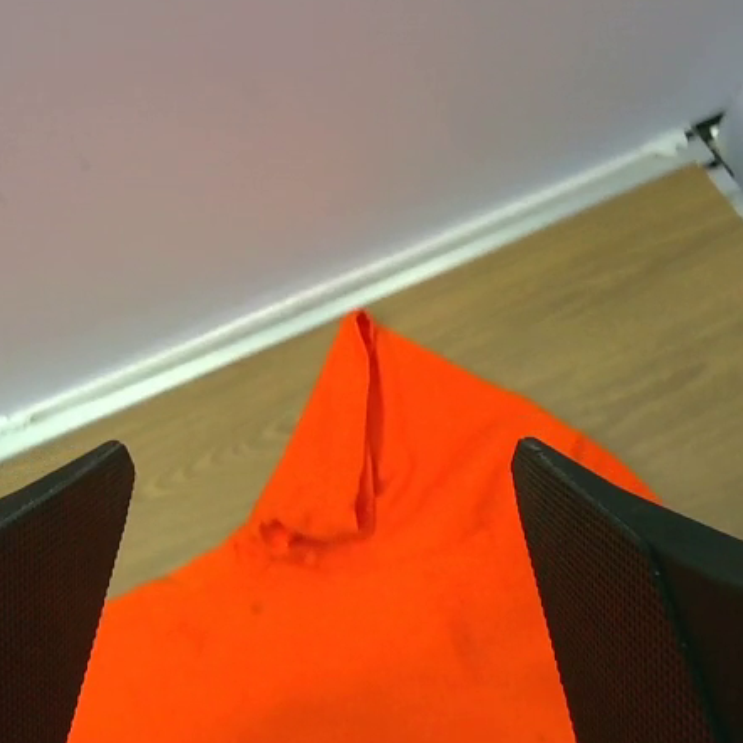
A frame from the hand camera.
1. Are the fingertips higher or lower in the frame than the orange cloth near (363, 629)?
higher
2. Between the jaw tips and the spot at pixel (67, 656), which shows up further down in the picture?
the spot at pixel (67, 656)
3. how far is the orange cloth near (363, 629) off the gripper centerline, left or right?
1.7 centimeters to the right
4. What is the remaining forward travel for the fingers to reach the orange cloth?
4.2 centimeters
